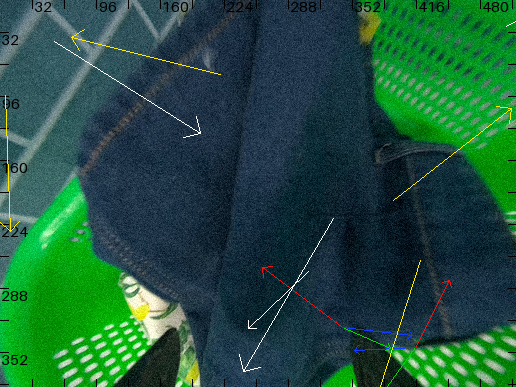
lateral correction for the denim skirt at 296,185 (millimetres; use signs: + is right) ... 19
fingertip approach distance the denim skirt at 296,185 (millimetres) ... 48
